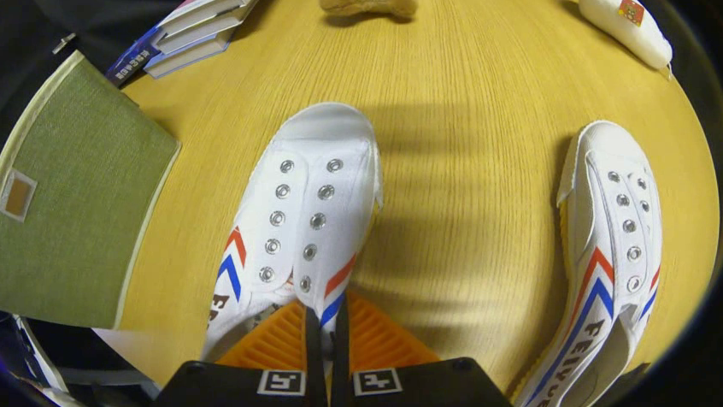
Input: By how much does the camera's distance to the point at (264, 31) exceed its distance to the point at (485, 58), in m?
Output: 0.110m.
Input: What's the range from the camera to the point at (430, 185), in m?
Output: 0.189m.
Input: Which one is closer to the lens, the wooden table at (460, 83) or the point at (487, 370), in this image?
Output: The point at (487, 370).
Input: what's the real distance the point at (487, 370) to the wooden table at (460, 83)
Report lengths in m.
Output: 0.255m.
Input: How much more depth does the point at (426, 302) have than the point at (250, 361), in m?
Output: 0.079m.
